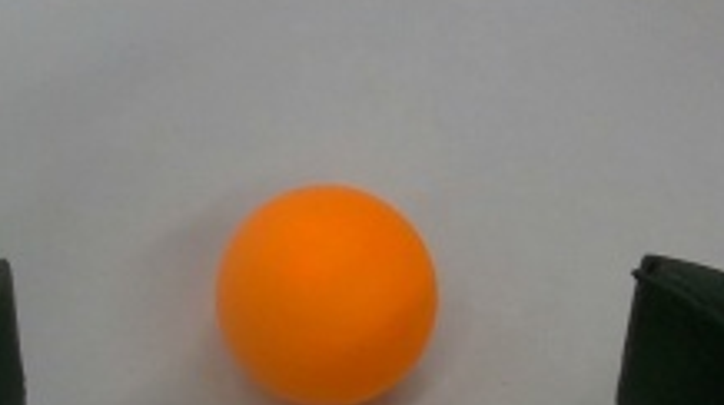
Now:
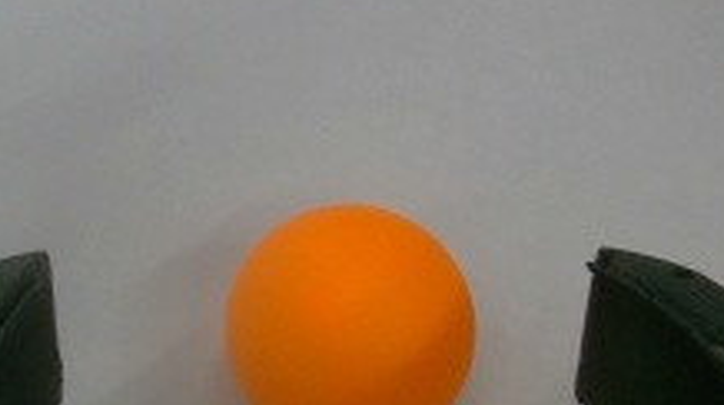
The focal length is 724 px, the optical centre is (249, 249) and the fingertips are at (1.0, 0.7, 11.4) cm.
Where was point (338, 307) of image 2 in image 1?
[317, 278]
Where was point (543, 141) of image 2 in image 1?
[518, 131]
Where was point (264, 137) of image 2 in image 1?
[249, 125]
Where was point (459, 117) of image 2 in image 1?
[437, 108]
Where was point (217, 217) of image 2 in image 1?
[205, 200]
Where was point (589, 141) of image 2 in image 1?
[564, 132]
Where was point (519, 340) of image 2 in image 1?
[481, 311]
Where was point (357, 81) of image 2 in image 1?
[338, 72]
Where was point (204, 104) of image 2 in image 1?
[191, 94]
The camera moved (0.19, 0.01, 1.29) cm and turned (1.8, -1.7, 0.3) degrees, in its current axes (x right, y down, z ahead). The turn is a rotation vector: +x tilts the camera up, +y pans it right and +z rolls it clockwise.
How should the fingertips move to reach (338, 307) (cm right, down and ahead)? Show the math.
In image 1: (317, 278)
Lens distortion: small
With the camera's turn undone = (317, 278) rotated by (-1.8, 1.7, -0.3) degrees = (339, 301)
Shift in y = 301 - 307 = -6 px, too small to triangulate
Estimated depth ≈ 10.2 cm
Right of the camera = (x - centre x) · depth / focal length = (338 - 249) · 10.2 / 724 = 1.3 cm
Down from the camera = (y - centre y) · depth / focal length = (307 - 249) · 10.2 / 724 = 0.8 cm
Offset = (right, down, depth) - fingertips = (1.3, 0.8, 10.2) - (1.0, 0.7, 11.4) = (0.3, 0.1, -1.2) cm
Between the fingers? yes
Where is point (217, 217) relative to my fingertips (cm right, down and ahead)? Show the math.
In image 1: (205, 200)
Lens distortion: small
With the camera's turn undone = (205, 200) rotated by (-1.8, 1.7, -0.3) degrees = (226, 223)
Shift in x = 226 - 217 = 9 px, too small to triangulate
Estimated depth ≈ 14.9 cm
Right of the camera = (x - centre x) · depth / focal length = (217 - 249) · 14.9 / 724 = -0.7 cm
Down from the camera = (y - centre y) · depth / focal length = (217 - 249) · 14.9 / 724 = -0.7 cm
Offset = (right, down, depth) - fingertips = (-0.7, -0.7, 14.9) - (1.0, 0.7, 11.4) = (-1.7, -1.4, 3.5) cm
Between the fingers? no
